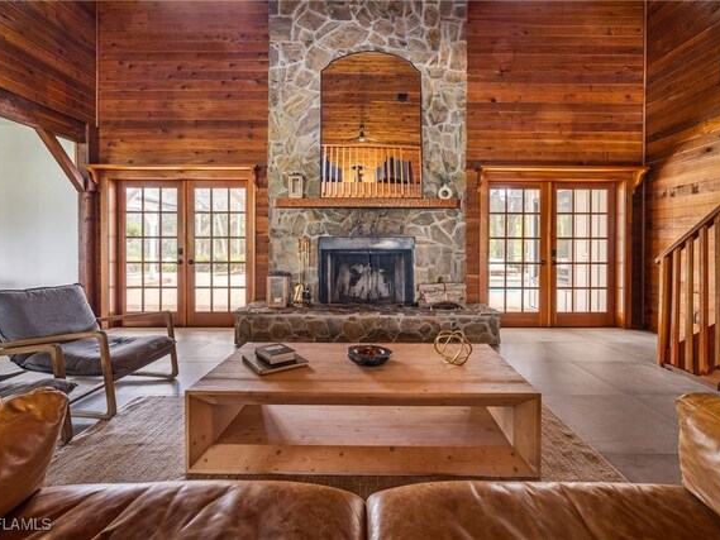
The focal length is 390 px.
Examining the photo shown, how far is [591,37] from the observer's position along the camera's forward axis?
5276 mm

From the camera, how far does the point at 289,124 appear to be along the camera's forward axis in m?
5.00

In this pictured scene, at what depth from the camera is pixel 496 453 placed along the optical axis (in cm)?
183

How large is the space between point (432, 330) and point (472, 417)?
226 centimetres

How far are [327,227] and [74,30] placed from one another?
13.2 ft

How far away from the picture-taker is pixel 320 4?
16.3 ft

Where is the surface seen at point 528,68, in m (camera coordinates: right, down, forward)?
(2.30, -2.75, 5.30)

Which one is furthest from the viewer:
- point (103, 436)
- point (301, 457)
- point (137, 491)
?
point (103, 436)

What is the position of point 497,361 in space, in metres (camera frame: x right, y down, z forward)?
(0.78, 0.52, 2.20)

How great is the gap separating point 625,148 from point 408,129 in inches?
121

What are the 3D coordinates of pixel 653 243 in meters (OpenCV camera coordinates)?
(3.96, -0.36, 5.18)

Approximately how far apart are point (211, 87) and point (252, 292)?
2854 mm

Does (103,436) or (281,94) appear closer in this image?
(103,436)

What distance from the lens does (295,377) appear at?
1.98 m

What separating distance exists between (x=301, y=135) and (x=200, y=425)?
399 cm

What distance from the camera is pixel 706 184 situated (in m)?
4.28

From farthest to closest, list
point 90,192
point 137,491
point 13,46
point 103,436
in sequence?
point 90,192 → point 13,46 → point 103,436 → point 137,491

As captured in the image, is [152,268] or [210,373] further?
[152,268]

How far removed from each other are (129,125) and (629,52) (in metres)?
6.92

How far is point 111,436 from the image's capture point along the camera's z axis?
2.28 meters

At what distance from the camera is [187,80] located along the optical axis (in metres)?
5.39

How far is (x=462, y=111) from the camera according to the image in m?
4.99
